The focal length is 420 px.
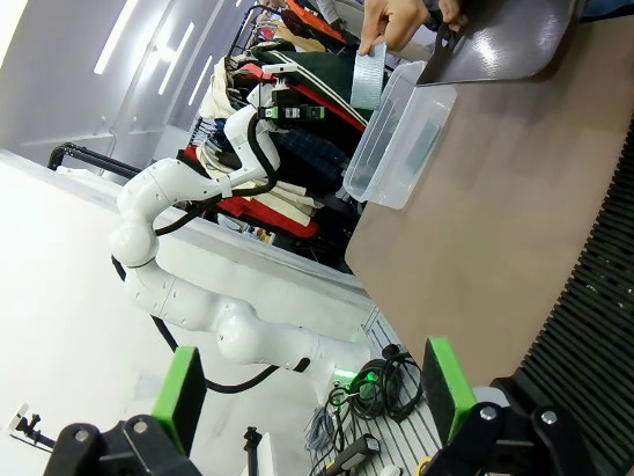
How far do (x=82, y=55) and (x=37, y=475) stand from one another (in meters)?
2.921

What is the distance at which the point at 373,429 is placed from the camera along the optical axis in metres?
0.888

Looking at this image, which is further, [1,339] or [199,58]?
[199,58]

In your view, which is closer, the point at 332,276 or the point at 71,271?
the point at 71,271

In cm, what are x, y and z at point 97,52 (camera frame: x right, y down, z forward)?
(-168.3, -142.7, 269.7)

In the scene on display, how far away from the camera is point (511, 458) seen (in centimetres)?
10.1

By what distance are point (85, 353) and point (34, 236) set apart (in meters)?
0.702

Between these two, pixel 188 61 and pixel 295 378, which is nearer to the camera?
pixel 295 378

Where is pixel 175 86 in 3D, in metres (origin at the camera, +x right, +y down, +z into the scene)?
(-2.206, -2.368, 5.993)

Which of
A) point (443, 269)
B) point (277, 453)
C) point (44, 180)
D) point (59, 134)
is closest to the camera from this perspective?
point (443, 269)

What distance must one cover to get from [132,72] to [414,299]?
13.495ft

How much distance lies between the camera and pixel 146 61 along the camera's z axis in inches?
159.81

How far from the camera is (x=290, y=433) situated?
221.8 centimetres

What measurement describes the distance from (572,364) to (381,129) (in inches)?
29.54

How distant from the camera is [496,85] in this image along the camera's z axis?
2.249ft

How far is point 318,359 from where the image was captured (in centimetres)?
99.9

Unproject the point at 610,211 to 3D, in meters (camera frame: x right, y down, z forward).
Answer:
(0.302, -0.026, 0.356)

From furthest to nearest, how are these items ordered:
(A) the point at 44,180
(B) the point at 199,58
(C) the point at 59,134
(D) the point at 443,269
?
(B) the point at 199,58
(C) the point at 59,134
(A) the point at 44,180
(D) the point at 443,269

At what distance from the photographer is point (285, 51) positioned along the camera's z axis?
189.5cm

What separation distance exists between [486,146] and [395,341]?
523 millimetres

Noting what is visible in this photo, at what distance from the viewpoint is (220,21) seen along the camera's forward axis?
628.9 centimetres

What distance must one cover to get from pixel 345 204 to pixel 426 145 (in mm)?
1407

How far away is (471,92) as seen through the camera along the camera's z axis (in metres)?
0.773
